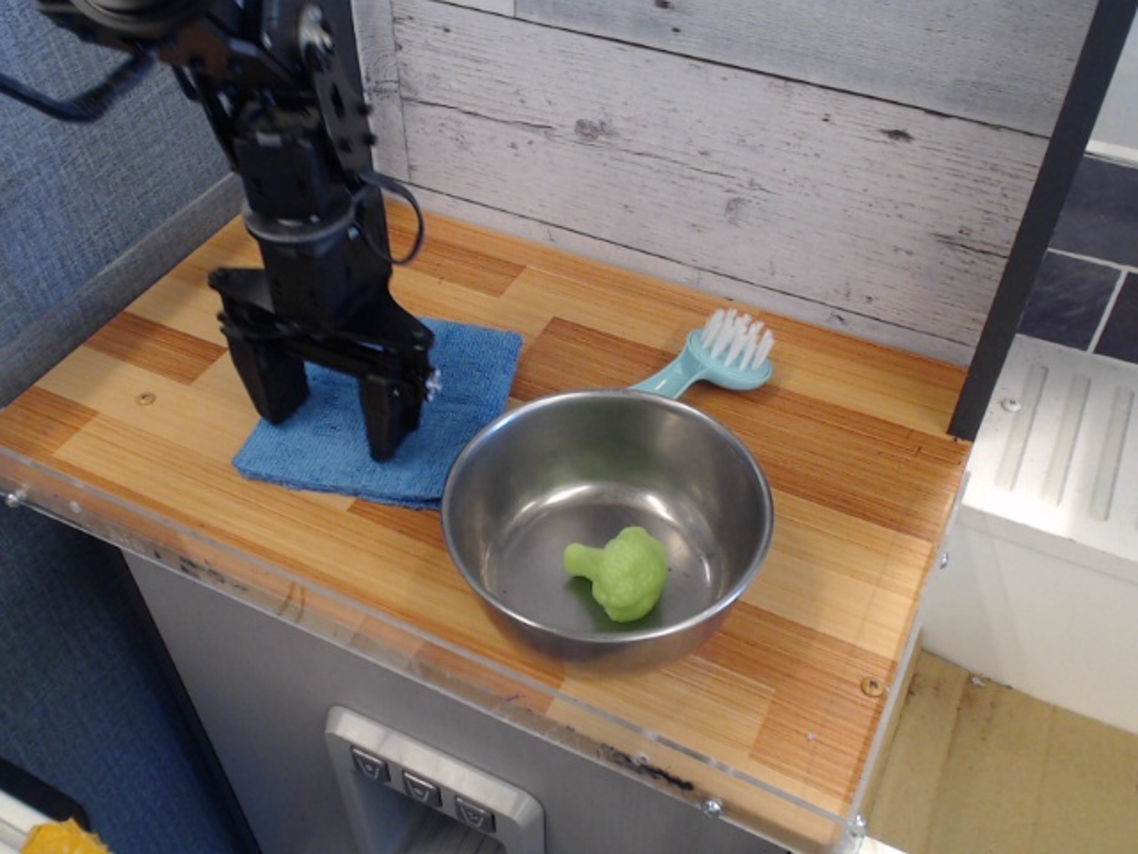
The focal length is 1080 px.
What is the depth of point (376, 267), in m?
0.431
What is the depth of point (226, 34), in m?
0.305
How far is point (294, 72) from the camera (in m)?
0.339
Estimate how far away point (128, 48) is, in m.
0.318
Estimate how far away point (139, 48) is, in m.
0.317
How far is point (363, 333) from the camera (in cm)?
41.4
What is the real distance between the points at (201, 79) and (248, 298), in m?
0.100
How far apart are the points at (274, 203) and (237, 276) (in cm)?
6.8
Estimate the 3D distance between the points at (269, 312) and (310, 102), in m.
0.086
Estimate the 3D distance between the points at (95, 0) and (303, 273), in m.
0.136
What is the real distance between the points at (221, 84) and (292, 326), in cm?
10.1
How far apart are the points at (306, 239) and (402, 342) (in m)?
0.053
